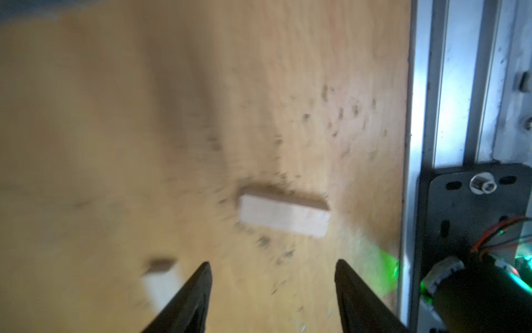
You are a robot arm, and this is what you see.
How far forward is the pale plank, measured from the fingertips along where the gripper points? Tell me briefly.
About 2.2 in along the axis.
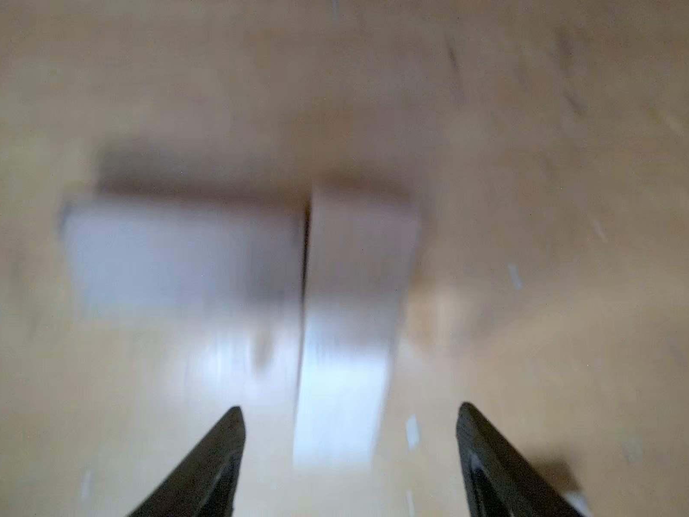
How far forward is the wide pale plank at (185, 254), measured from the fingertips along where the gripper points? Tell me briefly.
About 0.2 in along the axis.
